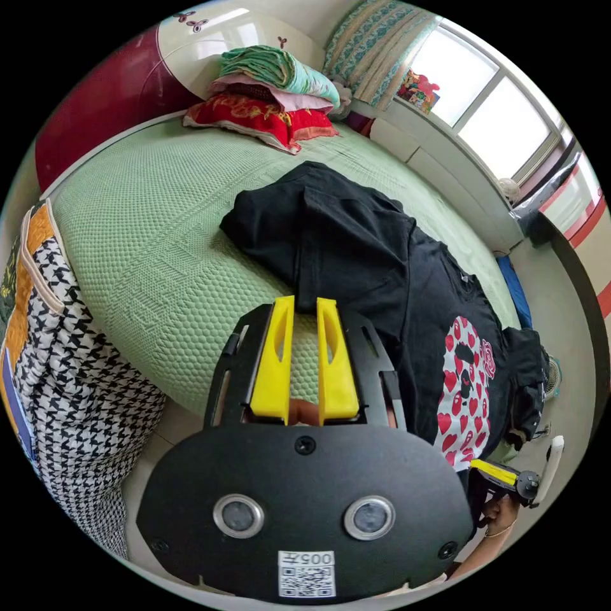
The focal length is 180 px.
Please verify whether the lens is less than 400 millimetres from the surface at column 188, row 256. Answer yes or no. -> Yes.
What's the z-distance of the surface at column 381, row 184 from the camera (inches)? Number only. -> 17.0
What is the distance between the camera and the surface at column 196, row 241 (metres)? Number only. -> 0.167
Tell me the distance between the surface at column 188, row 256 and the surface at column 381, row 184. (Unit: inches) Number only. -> 21.7
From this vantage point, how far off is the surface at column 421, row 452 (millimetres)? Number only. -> 42
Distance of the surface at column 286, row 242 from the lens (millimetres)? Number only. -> 199
